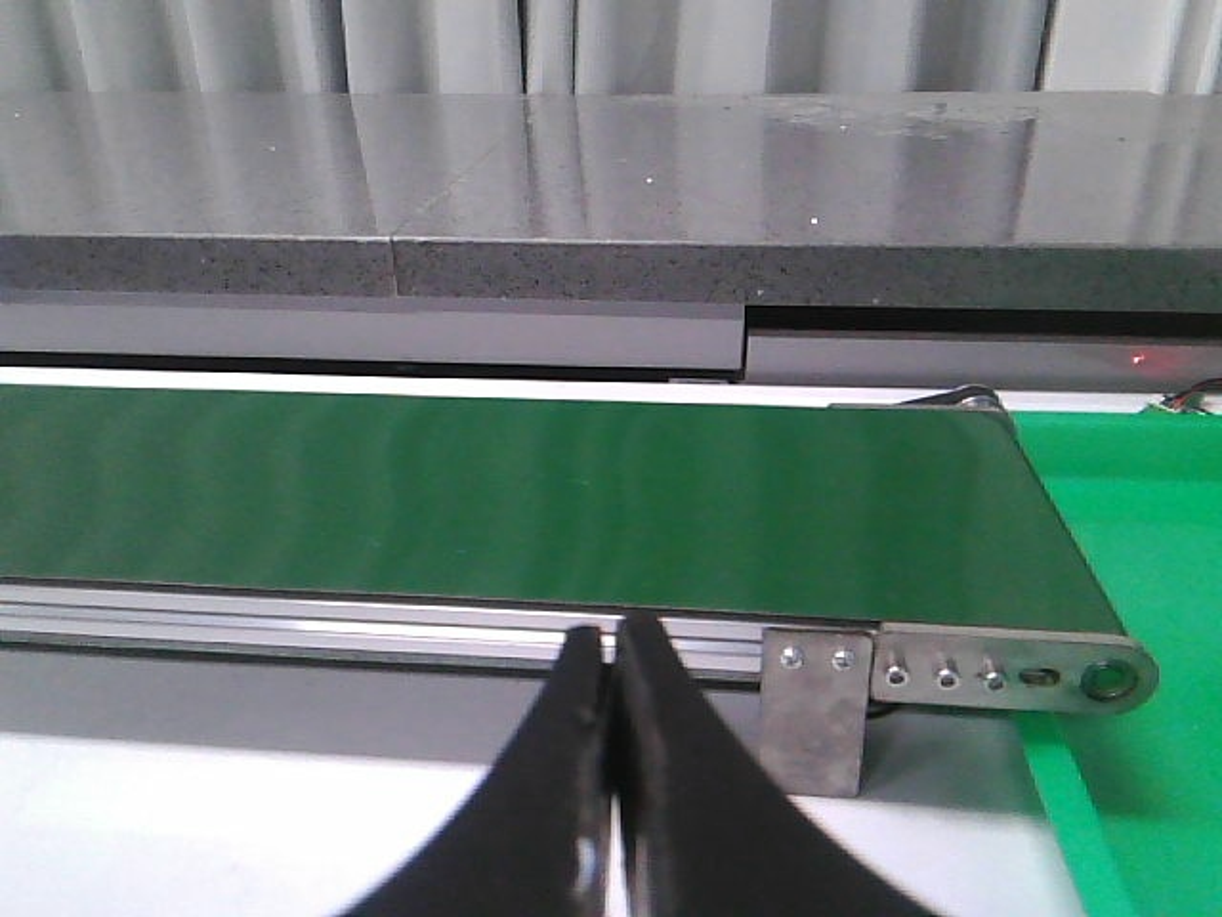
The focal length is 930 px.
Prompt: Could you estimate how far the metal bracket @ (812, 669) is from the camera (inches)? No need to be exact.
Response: 11 in

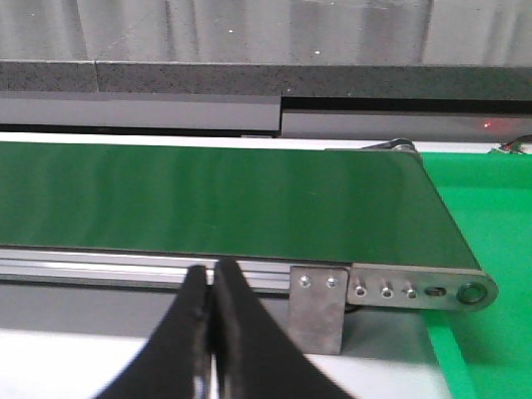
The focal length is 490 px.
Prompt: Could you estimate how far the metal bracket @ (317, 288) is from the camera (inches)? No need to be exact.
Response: 11 in

